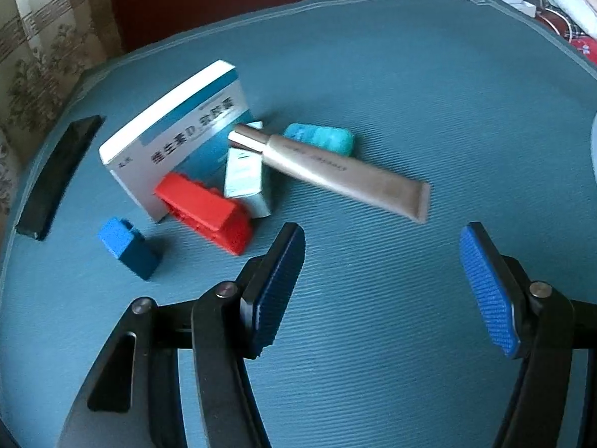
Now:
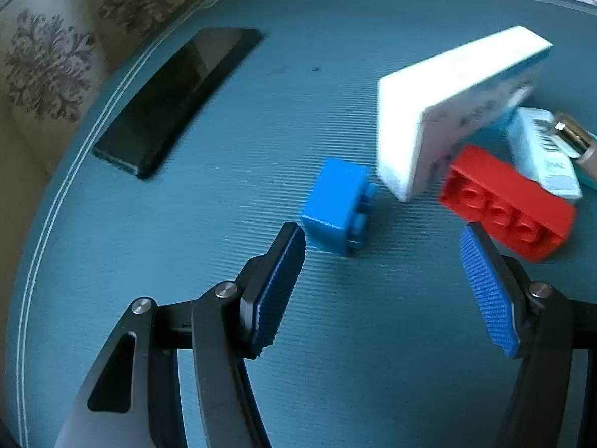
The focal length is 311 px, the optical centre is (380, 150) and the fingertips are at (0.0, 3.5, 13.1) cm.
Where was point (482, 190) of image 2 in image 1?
[179, 205]
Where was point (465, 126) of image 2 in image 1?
[163, 161]
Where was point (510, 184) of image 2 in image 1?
[191, 197]
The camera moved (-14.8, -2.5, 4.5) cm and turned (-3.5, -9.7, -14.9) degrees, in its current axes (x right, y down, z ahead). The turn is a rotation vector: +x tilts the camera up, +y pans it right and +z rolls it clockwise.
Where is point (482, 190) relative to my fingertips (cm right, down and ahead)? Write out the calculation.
In image 1: (179, 205)
Lens distortion: too large to triangulate
Depth by eye ~ 13.9 cm
Right of the camera ~ 4.8 cm
Down from the camera ~ 1.9 cm
From the fingertips = (right, down, depth) - fingertips = (4.8, 1.9, 13.9) - (0.0, 3.5, 13.1) = (4.8, -1.6, 0.8) cm
Between the fingers? maybe
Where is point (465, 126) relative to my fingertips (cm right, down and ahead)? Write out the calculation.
In image 1: (163, 161)
Lens distortion: too large to triangulate
Depth by eye ~ 14.6 cm
Right of the camera = (x - centre x) * depth / focal length = (465 - 380) * 14.6 / 311 = 4.0 cm
Down from the camera = (y - centre y) * depth / focal length = (126 - 150) * 14.6 / 311 = -1.1 cm
From the fingertips = (right, down, depth) - fingertips = (4.0, -1.1, 14.6) - (0.0, 3.5, 13.1) = (4.0, -4.6, 1.5) cm
Between the fingers? no
